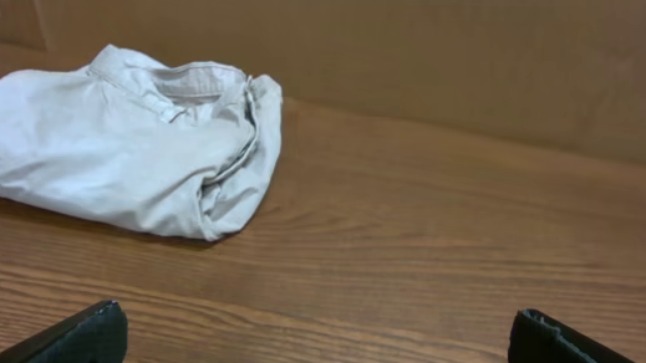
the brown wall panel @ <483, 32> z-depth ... 536mm.
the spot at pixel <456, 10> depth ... 522mm.
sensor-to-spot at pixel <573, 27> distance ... 527mm.
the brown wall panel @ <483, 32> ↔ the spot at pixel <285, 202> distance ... 357mm.
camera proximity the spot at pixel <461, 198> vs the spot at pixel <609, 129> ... The spot at pixel <461, 198>.
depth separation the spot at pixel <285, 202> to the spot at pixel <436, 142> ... 165mm.
